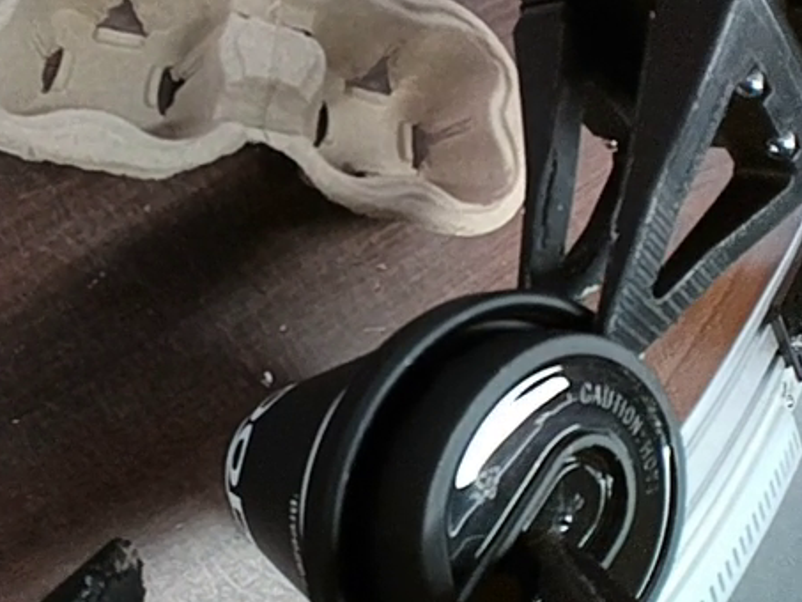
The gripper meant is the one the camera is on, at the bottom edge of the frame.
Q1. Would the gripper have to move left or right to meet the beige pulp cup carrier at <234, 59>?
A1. left

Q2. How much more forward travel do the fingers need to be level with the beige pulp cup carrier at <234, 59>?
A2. 5.3 in

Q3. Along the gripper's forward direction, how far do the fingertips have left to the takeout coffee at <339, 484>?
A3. 0.2 in

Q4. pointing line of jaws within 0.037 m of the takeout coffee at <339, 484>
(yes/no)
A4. yes

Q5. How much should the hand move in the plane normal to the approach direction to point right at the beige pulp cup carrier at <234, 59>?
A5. left: 1.4 in and up: 2.9 in

